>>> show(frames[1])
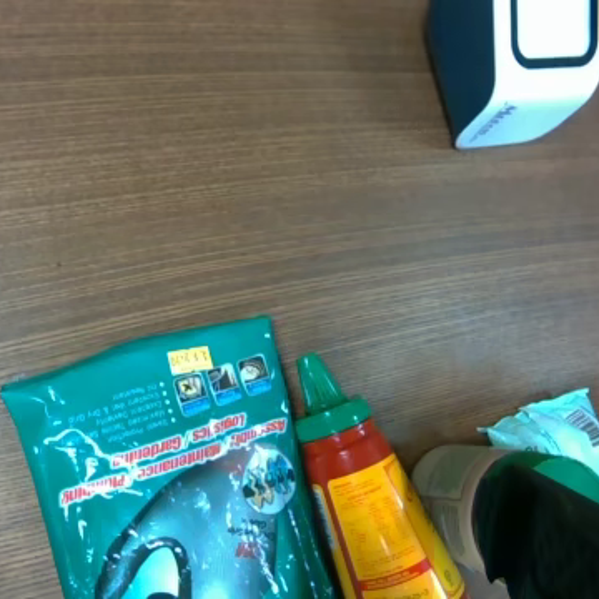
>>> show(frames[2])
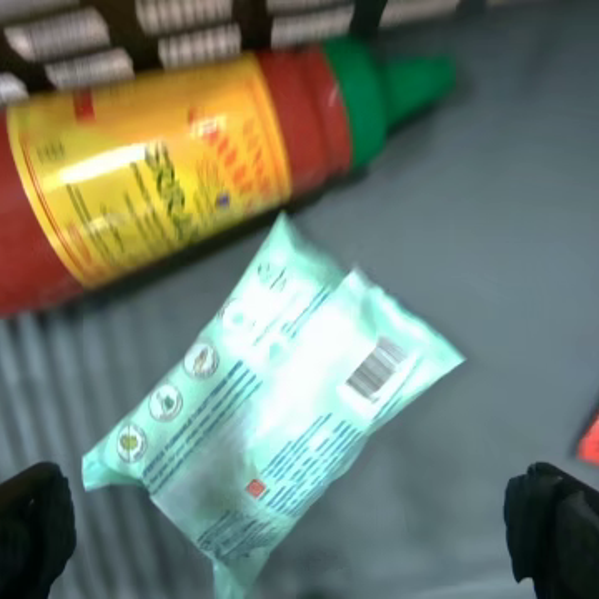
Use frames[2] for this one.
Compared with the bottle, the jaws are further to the right in the image.
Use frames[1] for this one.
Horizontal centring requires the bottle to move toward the left.
